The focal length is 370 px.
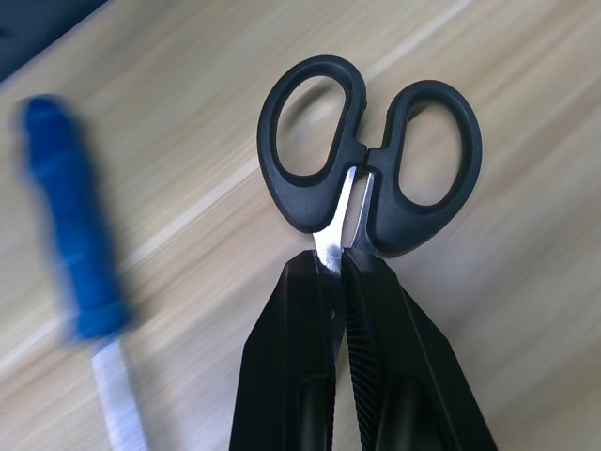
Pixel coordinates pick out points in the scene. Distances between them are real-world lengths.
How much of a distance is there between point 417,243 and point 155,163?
9.8cm

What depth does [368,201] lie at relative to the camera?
0.351 ft

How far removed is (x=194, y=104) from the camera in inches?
5.56

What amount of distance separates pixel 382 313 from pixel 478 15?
11.4 cm

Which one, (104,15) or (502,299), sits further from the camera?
(104,15)

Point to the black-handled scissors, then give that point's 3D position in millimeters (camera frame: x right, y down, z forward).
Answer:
(371, 169), at (21, -17, 108)

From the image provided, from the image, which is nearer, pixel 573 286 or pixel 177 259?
pixel 573 286

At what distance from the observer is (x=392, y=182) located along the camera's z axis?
0.11 meters

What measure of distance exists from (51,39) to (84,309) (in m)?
0.12

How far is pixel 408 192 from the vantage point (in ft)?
0.39

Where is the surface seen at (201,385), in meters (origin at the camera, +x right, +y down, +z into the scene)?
(-0.032, 0.051, 0.118)

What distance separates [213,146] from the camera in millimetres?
136

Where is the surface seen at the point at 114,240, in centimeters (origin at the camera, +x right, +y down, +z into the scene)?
(-6.8, 0.5, 13.6)

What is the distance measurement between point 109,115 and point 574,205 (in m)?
0.17

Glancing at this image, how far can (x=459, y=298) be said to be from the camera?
0.11m

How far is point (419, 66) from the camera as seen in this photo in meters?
0.12

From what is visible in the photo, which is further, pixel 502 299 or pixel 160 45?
pixel 160 45

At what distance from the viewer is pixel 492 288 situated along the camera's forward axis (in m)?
0.11

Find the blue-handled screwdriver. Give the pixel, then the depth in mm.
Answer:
[69, 244], 123 mm
